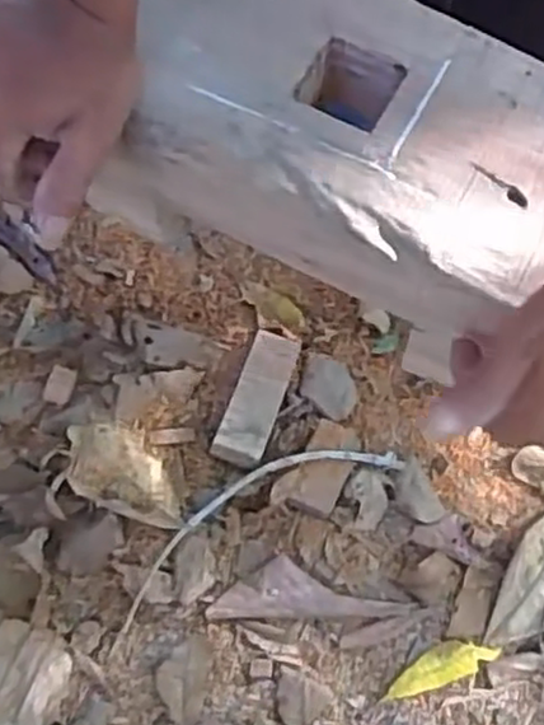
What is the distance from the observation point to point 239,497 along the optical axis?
910 mm

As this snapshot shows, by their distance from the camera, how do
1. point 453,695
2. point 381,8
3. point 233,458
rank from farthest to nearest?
point 233,458, point 453,695, point 381,8

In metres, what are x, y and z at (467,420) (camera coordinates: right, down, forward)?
(0.093, 0.028, 0.407)

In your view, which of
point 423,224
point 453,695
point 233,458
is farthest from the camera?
point 233,458

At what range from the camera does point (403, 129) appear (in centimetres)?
47.8

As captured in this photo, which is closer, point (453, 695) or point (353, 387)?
point (453, 695)

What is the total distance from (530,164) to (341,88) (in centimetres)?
13.0

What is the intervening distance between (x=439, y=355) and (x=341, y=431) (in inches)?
16.25

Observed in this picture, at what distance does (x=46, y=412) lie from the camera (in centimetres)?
95.7

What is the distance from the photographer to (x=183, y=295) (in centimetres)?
99.9

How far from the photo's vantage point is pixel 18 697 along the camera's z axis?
2.729 ft

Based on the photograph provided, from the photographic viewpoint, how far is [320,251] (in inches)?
19.17

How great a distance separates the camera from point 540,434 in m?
0.42

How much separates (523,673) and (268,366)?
410 millimetres

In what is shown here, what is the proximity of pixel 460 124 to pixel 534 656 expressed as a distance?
1.938 ft

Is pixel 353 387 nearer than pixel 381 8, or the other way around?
pixel 381 8

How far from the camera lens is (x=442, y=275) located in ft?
1.48

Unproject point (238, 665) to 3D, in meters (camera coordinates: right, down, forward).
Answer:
(-0.032, 0.302, 0.866)

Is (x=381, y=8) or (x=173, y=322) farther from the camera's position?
(x=173, y=322)

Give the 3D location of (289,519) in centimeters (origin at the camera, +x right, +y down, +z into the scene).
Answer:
(1.9, 16.5, 91.2)

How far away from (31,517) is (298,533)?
0.27 meters

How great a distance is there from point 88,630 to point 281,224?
1.824 feet

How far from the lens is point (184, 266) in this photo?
1.01 metres
